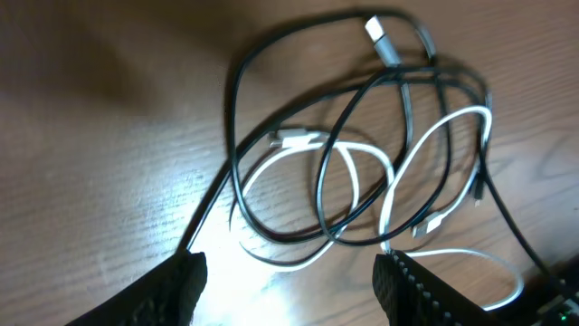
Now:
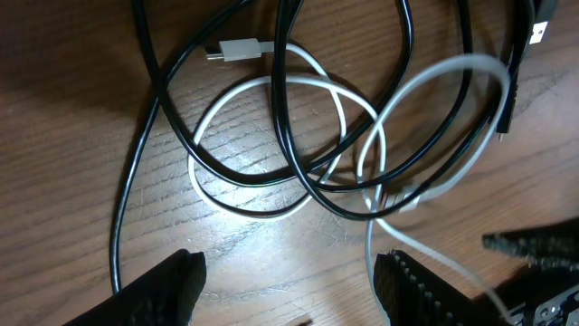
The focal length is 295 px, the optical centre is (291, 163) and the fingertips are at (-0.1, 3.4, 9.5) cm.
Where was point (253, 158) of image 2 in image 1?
[289, 219]
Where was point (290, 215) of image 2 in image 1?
[310, 263]
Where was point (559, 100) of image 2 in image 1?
[508, 178]
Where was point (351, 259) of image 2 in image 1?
[353, 305]
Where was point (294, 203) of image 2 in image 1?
[315, 251]
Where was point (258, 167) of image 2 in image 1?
[291, 226]
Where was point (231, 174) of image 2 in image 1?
[269, 232]
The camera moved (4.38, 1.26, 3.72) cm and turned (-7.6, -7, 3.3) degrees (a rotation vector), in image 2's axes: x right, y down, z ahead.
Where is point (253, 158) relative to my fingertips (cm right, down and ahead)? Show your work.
Same point in image 1: (289, 219)
Lens distortion: small
Corrected for the turn = (289, 219) rotated by (7.6, 7, -3.3) degrees = (327, 178)
Disparity in x = 327 − 253 = 74 px
Pixels from centre = 327 − 291 = 36 px
Depth = (focal length × move right − pixels from centre × move ahead) / disparity = (295 × 4.38 − 36 × 3.72) / 74 = (1292.1 − 133.92) / 74 = 1158.18 / 74 = 15.7 cm
Right of the camera = (x − centre x) × depth / focal length = (253 − 291) × 15.7 / 295 = -2.0 cm
Down from the camera = (y − centre y) × depth / focal length = (158 − 163) × 15.7 / 295 = -0.3 cm
Offset = (right, down, depth) − fingertips = (-2.0, -0.3, 15.7) − (-0.1, 3.4, 9.5) = (-1.9, -3.7, 6.2) cm
Is that point where the fingertips would close? no
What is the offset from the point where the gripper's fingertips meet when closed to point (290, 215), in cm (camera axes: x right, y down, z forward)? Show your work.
Same point in image 1: (310, 263)
Lens distortion: small
Corrected for the turn = (310, 263) rotated by (7.6, 7, -3.3) degrees = (350, 220)
Disparity in x = 350 − 290 = 60 px
Pixels from centre = 350 − 291 = 59 px
Depth = (focal length × move right − pixels from centre × move ahead) / disparity = (295 × 4.38 − 59 × 3.72) / 60 = (1292.1 − 219.48) / 60 = 1072.62 / 60 = 17.9 cm
Right of the camera = (x − centre x) × depth / focal length = (290 − 291) × 17.9 / 295 = -0.1 cm
Down from the camera = (y − centre y) × depth / focal length = (215 − 163) × 17.9 / 295 = 3.2 cm
Offset = (right, down, depth) − fingertips = (-0.1, 3.2, 17.9) − (-0.1, 3.4, 9.5) = (0.0, -0.2, 8.4) cm
Is that point where the fingertips would close? no
